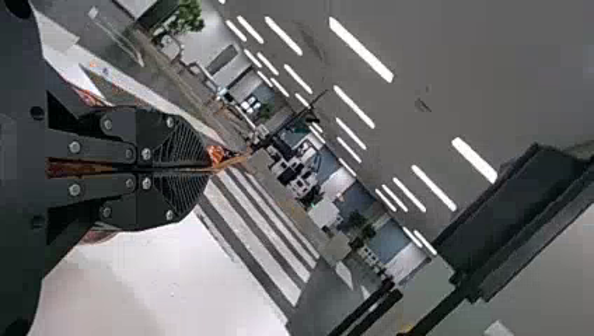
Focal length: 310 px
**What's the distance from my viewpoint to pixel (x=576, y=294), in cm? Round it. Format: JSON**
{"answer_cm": 183}

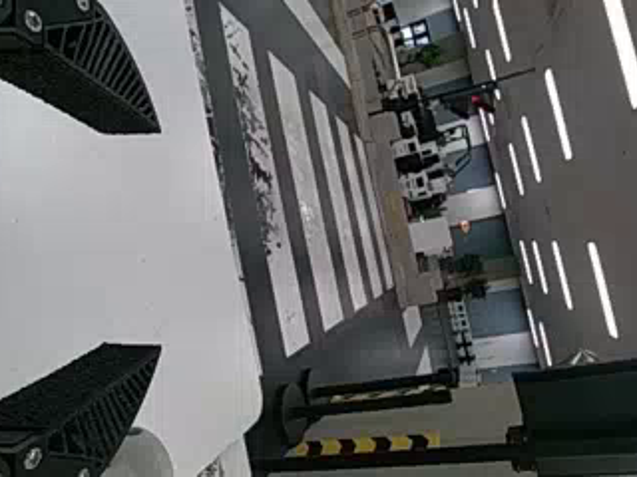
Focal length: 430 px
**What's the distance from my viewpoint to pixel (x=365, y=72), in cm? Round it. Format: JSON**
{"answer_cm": 753}

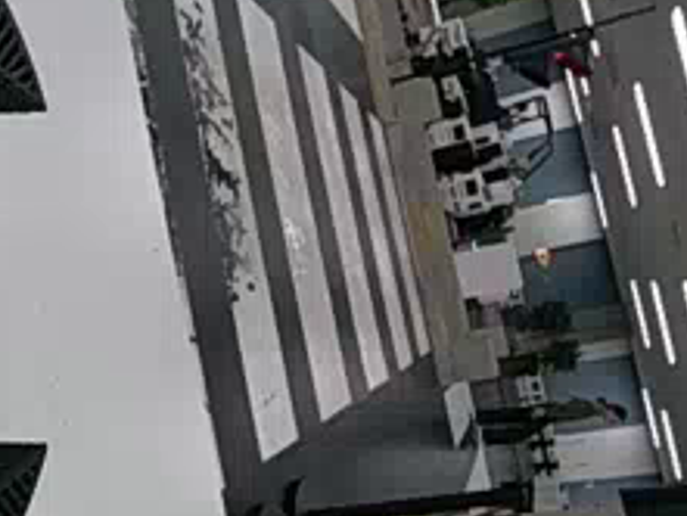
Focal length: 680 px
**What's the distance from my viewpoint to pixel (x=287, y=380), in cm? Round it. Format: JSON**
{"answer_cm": 293}

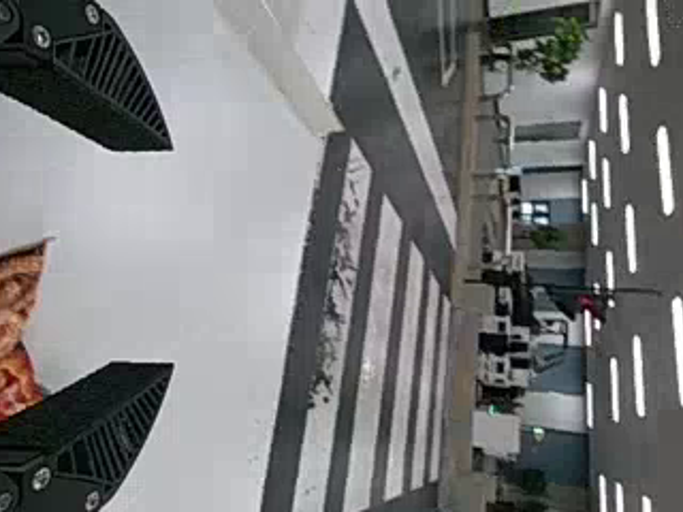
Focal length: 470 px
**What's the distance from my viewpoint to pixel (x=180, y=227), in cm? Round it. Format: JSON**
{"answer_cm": 45}

